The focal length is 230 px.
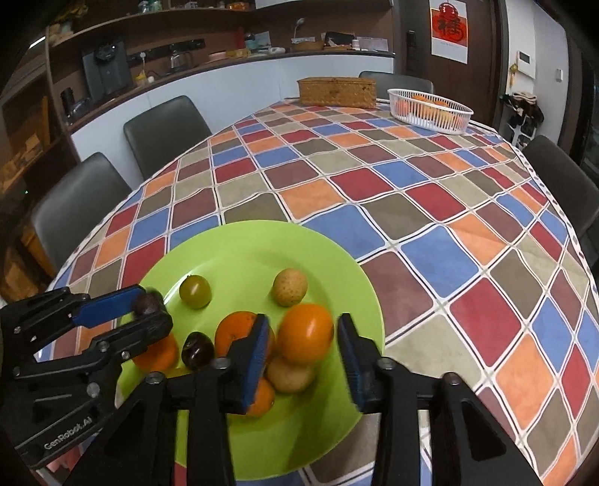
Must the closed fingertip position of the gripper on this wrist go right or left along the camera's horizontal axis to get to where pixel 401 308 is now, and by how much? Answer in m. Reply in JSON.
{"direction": "right", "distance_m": 0.078}

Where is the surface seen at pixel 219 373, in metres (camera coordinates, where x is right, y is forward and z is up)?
(-0.029, 0.070, -0.041)

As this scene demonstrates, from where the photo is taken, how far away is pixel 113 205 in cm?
55.4

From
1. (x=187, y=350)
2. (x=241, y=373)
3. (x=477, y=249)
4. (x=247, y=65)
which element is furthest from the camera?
(x=247, y=65)

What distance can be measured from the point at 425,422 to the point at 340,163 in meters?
0.34

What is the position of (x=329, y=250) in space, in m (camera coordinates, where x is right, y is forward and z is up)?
(0.022, 0.193, 0.006)

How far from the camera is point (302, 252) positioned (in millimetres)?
198

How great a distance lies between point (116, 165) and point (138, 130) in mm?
165

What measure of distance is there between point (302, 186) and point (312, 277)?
0.16m

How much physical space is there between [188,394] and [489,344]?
21.0 cm

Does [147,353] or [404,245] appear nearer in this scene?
[147,353]

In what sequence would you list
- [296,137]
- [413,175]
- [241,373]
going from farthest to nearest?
[296,137] > [413,175] > [241,373]

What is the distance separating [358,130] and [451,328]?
44.6cm

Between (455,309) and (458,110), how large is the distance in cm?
51.8

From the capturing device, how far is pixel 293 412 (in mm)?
119

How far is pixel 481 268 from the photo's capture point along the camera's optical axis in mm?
185

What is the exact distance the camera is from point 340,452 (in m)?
0.11

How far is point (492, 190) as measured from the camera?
27.7 cm

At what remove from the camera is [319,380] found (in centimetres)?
13.2

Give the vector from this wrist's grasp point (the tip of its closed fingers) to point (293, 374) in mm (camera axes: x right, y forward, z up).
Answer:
(-7, -7, -31)

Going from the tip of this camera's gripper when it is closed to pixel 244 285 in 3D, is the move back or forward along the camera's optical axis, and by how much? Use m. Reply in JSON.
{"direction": "forward", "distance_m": 0.065}

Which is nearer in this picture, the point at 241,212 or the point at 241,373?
the point at 241,373

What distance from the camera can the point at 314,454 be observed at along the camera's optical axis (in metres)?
0.09

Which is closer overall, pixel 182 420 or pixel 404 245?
pixel 182 420

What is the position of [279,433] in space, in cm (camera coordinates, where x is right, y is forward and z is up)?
(-1.4, 10.8, -10.5)

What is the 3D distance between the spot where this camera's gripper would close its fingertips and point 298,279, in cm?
4.4

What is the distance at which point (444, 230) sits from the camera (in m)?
0.22
